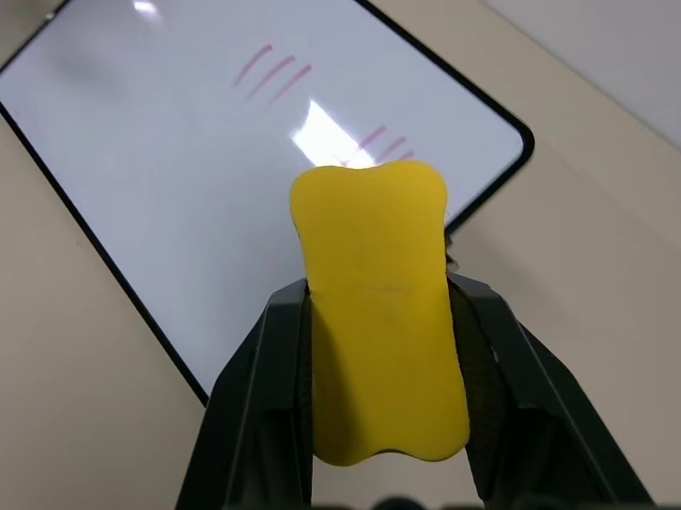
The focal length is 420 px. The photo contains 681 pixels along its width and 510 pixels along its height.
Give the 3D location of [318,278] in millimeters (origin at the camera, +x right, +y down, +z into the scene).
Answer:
(-4, 5, 91)

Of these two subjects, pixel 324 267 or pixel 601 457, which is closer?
pixel 601 457

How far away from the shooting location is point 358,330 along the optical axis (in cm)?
8.8

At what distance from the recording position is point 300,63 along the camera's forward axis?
0.17 m

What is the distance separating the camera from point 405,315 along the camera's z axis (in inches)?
3.47

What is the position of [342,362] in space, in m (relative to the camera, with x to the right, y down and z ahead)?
(0.001, 0.022, 0.086)

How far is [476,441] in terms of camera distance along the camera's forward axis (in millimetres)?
76

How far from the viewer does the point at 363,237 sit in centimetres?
9.2

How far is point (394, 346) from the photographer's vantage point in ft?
0.28

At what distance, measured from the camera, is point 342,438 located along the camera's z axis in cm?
8.3

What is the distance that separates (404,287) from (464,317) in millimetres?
14

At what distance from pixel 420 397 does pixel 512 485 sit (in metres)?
0.02

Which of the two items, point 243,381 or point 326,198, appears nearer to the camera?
point 243,381

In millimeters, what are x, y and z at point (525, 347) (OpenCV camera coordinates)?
(32, 16, 69)

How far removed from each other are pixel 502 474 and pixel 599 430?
17 mm

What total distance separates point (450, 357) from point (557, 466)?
27 mm

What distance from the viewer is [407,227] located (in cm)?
9.2

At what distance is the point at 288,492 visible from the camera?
67mm

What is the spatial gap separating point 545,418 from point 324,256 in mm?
51

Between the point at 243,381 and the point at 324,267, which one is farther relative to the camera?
the point at 324,267

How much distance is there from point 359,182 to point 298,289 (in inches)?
1.09
